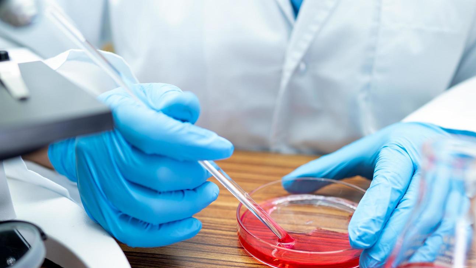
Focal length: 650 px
depth of the petri dish with red liquid located at (303,225)
(A) 101.2 centimetres
(B) 9.6 centimetres
(C) 46.2 centimetres
(D) 21.1 centimetres
C
Guess how far the glass stirring rod located at (125,85) is from the lens.
(A) 41.1 centimetres
(B) 195.1 centimetres
(C) 89.6 centimetres
A
Could you estimate how far the blue nitrile glove located at (385,188) is from the camera?
(A) 20.0 centimetres
(B) 9.1 centimetres
(C) 43.7 centimetres
(D) 4.2 centimetres
C
